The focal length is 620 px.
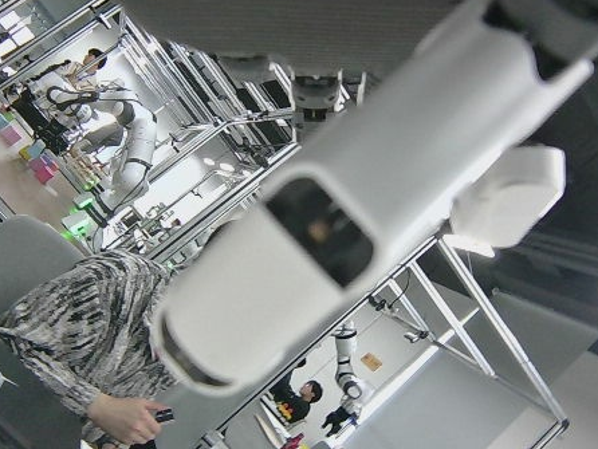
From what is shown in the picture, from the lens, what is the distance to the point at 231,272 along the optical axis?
0.246 feet

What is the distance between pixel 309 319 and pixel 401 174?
0.021 metres

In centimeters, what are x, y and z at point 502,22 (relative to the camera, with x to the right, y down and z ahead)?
(2.4, -2.4, 7.4)

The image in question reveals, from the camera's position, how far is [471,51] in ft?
0.242

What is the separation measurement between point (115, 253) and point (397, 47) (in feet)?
4.373

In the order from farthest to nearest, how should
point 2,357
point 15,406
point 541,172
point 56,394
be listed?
point 56,394, point 2,357, point 15,406, point 541,172

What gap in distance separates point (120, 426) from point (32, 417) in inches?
8.97

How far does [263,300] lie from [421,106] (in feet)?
0.098

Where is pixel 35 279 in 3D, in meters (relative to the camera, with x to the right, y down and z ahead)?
(-0.549, 0.115, 1.312)

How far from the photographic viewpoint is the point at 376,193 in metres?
0.071

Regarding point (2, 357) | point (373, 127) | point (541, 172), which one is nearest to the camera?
point (373, 127)

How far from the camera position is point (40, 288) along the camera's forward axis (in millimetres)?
1254

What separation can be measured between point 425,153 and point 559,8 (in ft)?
0.073

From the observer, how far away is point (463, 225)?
0.135 metres

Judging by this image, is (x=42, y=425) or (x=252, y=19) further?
(x=42, y=425)

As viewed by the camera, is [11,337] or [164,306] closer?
[164,306]

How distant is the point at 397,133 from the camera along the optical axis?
72 millimetres

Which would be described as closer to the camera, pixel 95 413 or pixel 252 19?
pixel 252 19

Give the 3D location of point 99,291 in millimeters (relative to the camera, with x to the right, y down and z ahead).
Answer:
(-405, 137, 1278)

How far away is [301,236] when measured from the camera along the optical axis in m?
0.071

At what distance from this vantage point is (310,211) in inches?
2.80

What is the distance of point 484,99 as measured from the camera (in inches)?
2.88
